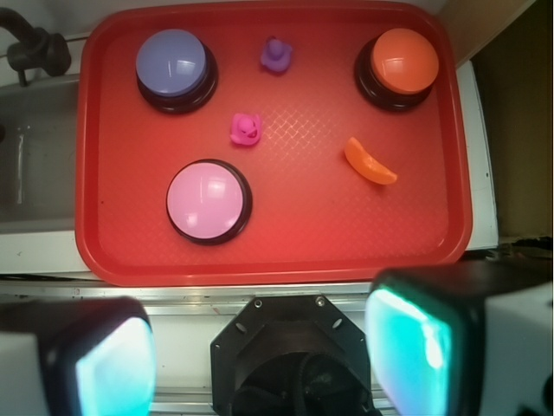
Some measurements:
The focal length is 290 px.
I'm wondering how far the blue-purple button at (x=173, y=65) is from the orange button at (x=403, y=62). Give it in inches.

roughly 9.2 in

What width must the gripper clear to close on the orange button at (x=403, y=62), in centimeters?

roughly 7.3 cm

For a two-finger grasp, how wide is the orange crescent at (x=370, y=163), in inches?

roughly 0.9 in

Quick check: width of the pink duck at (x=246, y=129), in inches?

roughly 1.2 in

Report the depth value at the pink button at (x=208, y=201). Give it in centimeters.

roughly 27.1 cm

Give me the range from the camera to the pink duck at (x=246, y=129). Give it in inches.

roughly 11.3 in

